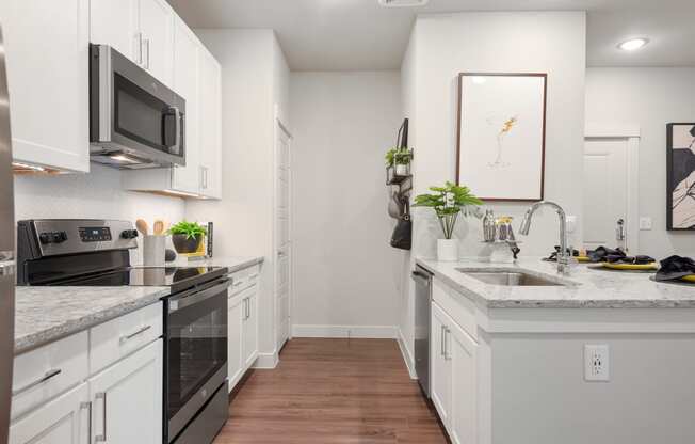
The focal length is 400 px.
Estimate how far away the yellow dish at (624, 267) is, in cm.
208.6
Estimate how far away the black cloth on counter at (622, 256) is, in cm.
225.6
